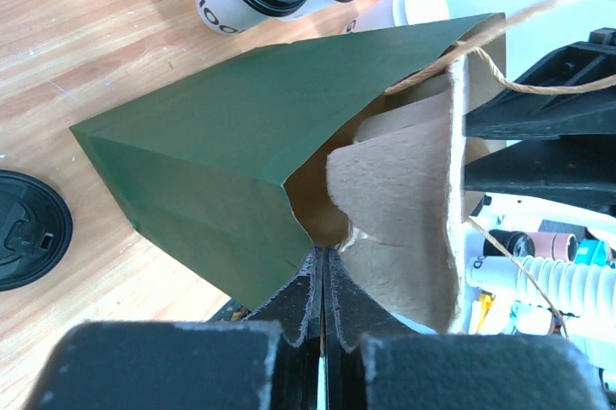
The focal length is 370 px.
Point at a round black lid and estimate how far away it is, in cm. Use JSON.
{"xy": [14, 213], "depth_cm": 28.8}
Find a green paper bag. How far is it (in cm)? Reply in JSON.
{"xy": [207, 153], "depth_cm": 17.9}
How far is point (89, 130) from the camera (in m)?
0.293
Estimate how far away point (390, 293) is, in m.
0.149
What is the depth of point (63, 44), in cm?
31.8
